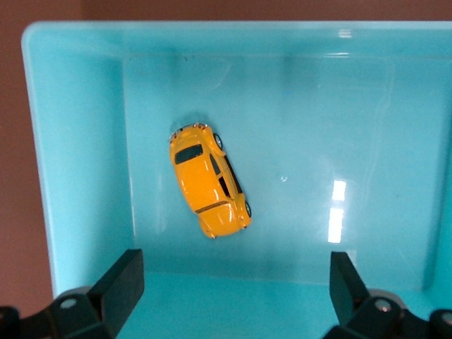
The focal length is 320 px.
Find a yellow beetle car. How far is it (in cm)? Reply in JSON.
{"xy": [212, 183], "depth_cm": 26.7}
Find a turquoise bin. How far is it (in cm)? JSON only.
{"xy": [72, 34], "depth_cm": 20.1}
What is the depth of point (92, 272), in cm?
26.2
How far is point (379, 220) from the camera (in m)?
0.296
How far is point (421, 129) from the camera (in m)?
0.278
